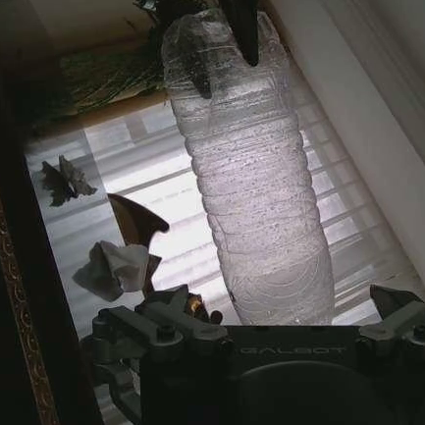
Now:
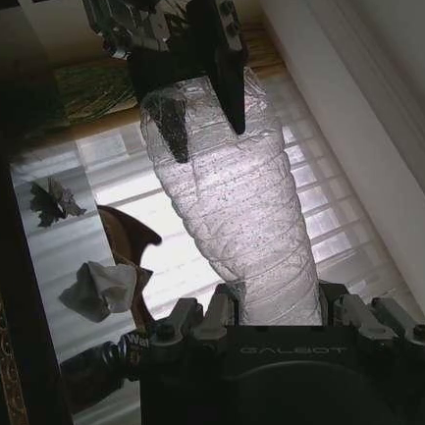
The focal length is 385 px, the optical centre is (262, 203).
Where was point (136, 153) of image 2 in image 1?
[142, 141]
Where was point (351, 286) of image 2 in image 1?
[359, 270]
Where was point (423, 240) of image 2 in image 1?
out of view
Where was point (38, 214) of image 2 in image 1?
[50, 193]
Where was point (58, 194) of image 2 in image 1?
[69, 173]
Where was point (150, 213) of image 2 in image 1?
[157, 201]
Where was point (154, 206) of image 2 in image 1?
[161, 194]
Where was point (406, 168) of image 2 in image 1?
[414, 150]
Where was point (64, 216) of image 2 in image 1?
[75, 195]
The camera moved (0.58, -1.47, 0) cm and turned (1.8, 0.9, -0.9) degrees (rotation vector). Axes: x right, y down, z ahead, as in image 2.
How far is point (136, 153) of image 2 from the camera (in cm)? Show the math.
Match in image 1: (142, 141)
Lens distortion: small
Corrected for the turn = (142, 141) rotated by (-1.8, -0.9, 0.9) degrees = (137, 151)
Disparity in y = 151 - 153 = -2 px, too small to triangulate
Depth by eye ≈ 285.6 cm
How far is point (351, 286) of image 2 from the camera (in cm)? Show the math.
Match in image 1: (359, 270)
Lens distortion: small
Corrected for the turn = (359, 270) rotated by (-1.8, -0.9, 0.9) degrees = (352, 284)
Disparity in y = 284 - 286 = -2 px, too small to triangulate
Depth by eye ≈ 262.5 cm
